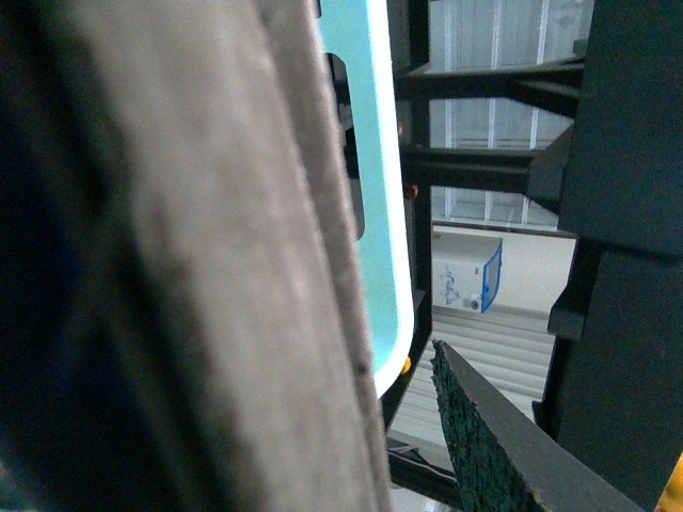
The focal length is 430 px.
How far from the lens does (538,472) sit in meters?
0.06

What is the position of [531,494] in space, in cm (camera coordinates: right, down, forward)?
(2.7, 3.3, 5.9)

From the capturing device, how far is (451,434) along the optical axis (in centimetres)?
9.0

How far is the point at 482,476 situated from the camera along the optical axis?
7.5 centimetres

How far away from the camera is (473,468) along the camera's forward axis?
79mm

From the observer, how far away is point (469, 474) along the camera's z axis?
82 mm

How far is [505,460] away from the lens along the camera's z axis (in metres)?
0.07

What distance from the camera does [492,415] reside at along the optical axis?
0.244ft

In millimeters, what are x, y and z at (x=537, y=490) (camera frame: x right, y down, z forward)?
(28, 32, 60)

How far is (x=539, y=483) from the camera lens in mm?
61

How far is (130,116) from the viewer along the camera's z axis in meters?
0.07
